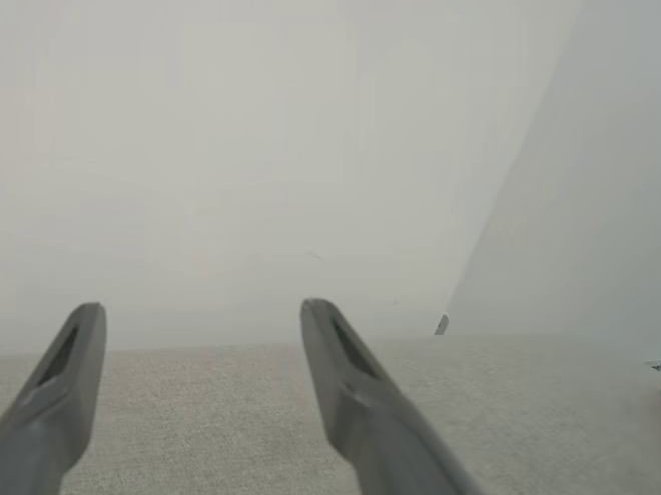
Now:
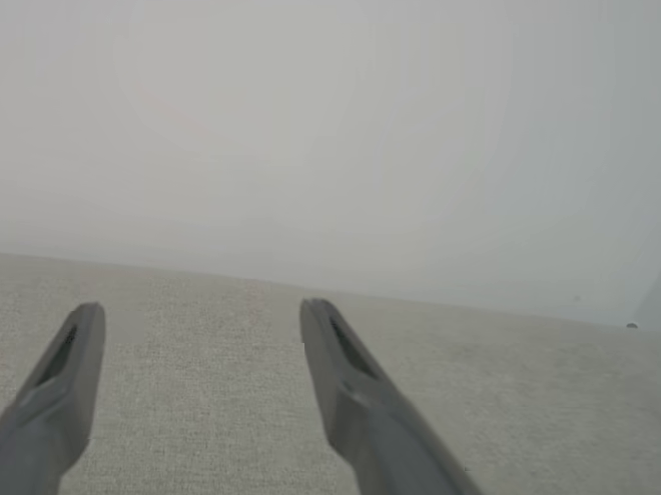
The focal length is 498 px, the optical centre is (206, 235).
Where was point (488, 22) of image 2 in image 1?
[283, 3]
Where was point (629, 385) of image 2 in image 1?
[477, 442]
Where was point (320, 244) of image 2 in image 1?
[117, 283]
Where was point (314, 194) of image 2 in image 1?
[100, 222]
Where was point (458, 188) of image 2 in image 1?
[270, 200]
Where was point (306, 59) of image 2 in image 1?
[61, 46]
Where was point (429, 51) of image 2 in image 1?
[219, 38]
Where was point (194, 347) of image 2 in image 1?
out of view
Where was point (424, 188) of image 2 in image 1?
[232, 203]
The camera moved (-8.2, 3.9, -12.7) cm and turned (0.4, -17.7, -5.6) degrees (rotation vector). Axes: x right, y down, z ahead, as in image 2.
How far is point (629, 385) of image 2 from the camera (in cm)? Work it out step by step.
Same point in image 1: (477, 442)
Lens distortion: too large to triangulate
Depth by eye ≈ 37.3 cm
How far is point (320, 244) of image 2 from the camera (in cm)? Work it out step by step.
Same point in image 1: (117, 283)
Lens distortion: small
Without the rotation = (117, 283) rotated by (-0.4, 17.7, 5.6) degrees = (267, 285)
Shift in x = 267 - 320 = -53 px
Pixels from centre = 267 - 206 = 61 px
Depth = (focal length × move right - pixels from centre × move ahead) / shift = (498 × (-8.2) - 61 × (-12.7)) / (-53) = (-4083.6 - (-774.7)) / (-53) = -3308.9 / (-53) = 62.4 cm
